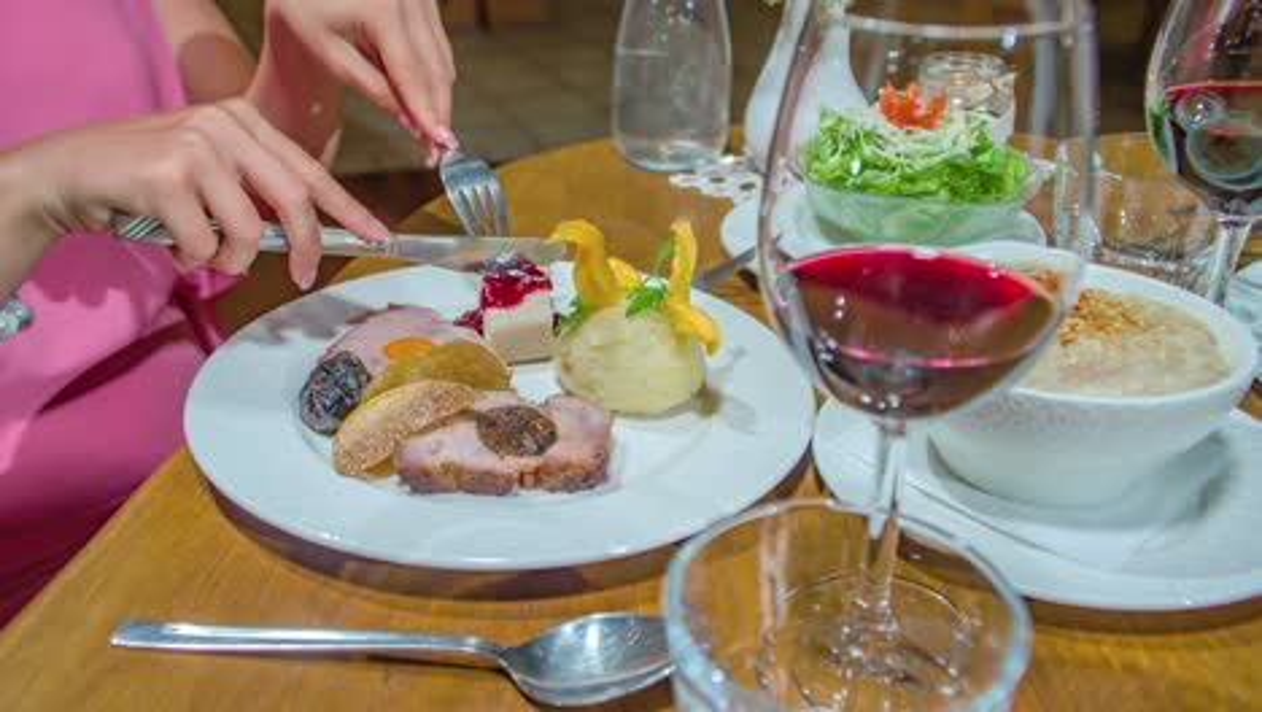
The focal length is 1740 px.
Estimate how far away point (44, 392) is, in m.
0.953
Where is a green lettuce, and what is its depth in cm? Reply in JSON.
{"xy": [912, 157], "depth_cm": 94.6}
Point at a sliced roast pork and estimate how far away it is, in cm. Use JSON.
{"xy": [511, 449], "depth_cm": 79.1}
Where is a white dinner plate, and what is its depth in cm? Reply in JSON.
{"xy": [492, 527], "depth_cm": 74.5}
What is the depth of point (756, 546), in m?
0.683
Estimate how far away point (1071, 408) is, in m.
0.722
